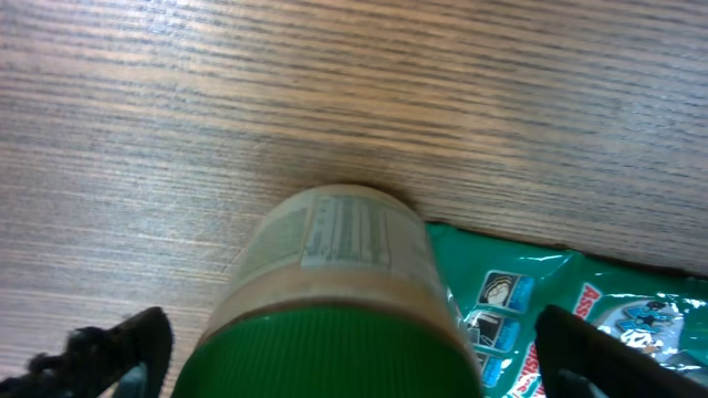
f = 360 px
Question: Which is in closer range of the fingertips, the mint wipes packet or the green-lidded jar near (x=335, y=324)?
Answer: green-lidded jar

